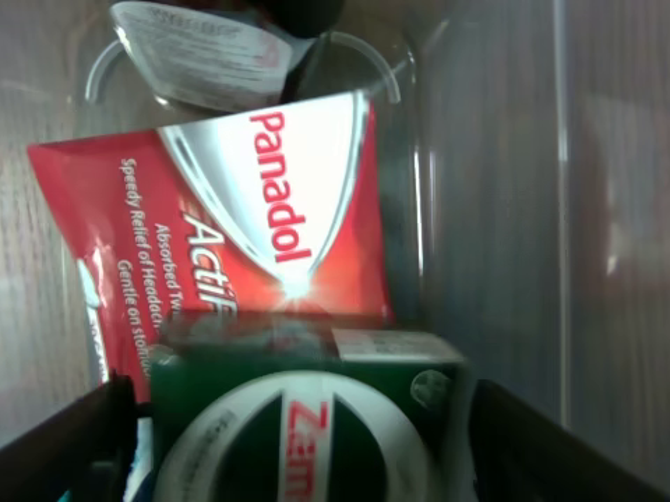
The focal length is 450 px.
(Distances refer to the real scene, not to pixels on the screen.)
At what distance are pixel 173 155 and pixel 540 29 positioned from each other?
144 millimetres

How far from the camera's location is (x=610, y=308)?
0.592ft

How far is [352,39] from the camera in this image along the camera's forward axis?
0.503 feet

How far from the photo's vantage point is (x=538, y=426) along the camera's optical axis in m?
0.079

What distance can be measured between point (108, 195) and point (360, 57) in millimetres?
98

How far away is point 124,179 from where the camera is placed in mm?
97

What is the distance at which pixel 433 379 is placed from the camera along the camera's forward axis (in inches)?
3.13

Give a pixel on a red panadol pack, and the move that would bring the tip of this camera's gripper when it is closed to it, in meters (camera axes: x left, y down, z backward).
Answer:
(264, 209), offset (0.009, -0.044, -0.008)

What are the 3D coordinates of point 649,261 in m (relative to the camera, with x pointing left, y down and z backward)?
(-0.122, 0.004, -0.183)

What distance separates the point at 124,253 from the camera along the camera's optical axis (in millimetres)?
97

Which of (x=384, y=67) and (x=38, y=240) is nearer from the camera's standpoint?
(x=38, y=240)

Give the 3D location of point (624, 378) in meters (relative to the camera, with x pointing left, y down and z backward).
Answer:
(-0.112, 0.050, -0.183)

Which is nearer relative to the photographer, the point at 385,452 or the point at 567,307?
the point at 385,452

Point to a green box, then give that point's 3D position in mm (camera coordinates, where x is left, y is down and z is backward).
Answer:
[307,384], at (5, 22, -76)

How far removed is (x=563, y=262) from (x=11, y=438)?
0.200 metres

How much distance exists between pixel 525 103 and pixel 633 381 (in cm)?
11.6

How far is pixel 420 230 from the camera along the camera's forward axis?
0.162 m

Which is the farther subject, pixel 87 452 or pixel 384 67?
pixel 384 67

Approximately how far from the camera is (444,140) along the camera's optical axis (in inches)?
6.40
